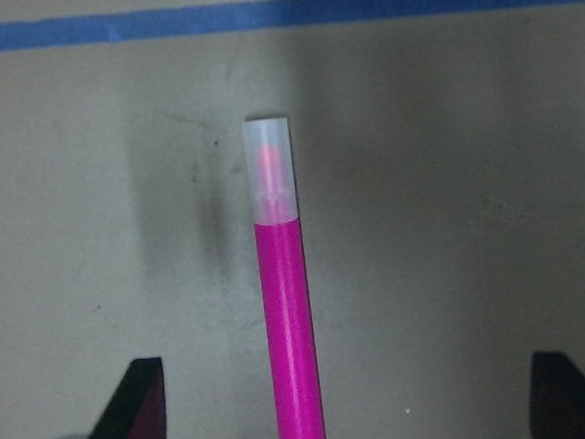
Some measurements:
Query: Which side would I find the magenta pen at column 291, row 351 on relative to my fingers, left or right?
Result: left
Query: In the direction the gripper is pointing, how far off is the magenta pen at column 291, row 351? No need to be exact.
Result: around 2 inches
